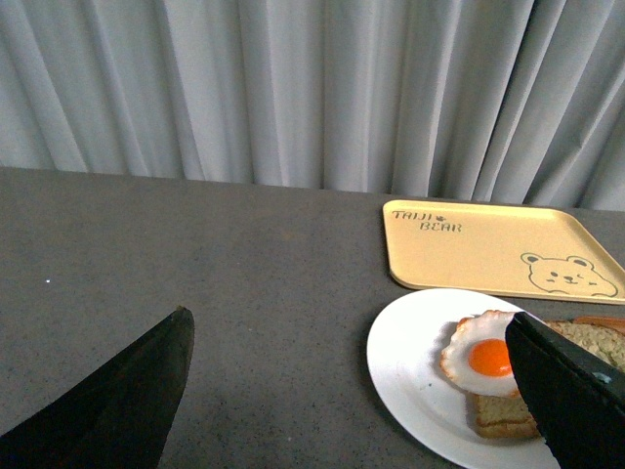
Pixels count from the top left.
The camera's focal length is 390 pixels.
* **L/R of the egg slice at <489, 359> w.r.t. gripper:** right
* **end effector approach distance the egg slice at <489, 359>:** 0.169m
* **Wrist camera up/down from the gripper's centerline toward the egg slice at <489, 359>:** down
